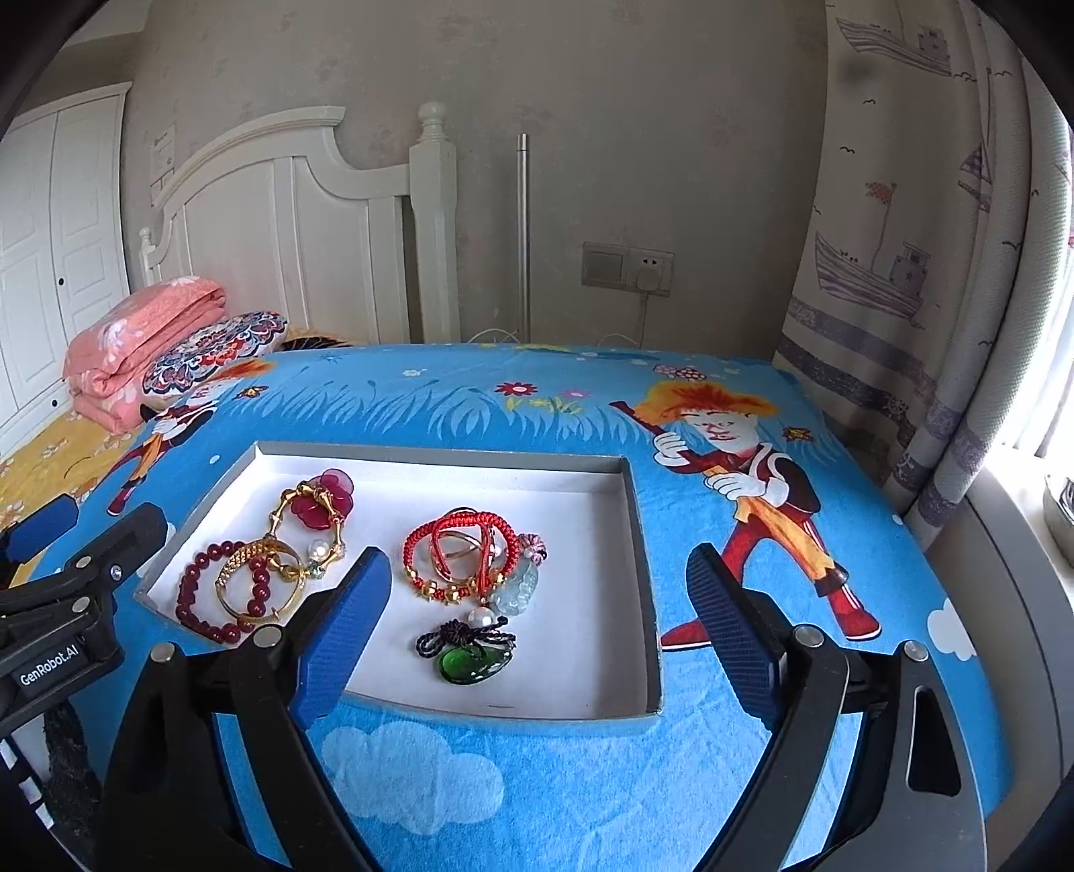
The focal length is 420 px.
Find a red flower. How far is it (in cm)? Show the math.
Position in the image: (512, 389)
Endpoints: (495, 389), (537, 389)
Size in pixels = 537 - 495 = 42 px
Actual size ~ 4.3 cm
Depth = focal length * actual size / size in pixels = 420 * 4.3 / 42 = 43.0 cm
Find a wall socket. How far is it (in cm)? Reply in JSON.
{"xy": [643, 270], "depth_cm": 72.5}
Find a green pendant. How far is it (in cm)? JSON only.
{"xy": [468, 664], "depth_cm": 16.9}
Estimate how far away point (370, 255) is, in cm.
79.9
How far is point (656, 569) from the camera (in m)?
0.230
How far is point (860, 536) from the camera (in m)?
0.238
